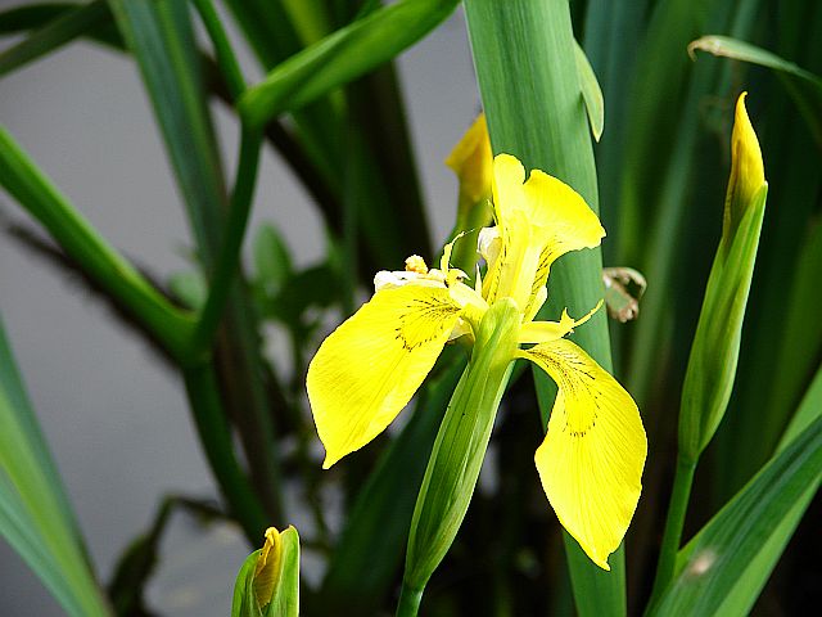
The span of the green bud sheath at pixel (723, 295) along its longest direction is 101mm.
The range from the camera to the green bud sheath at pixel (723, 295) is 403mm.
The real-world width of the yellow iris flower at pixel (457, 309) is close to 88mm.
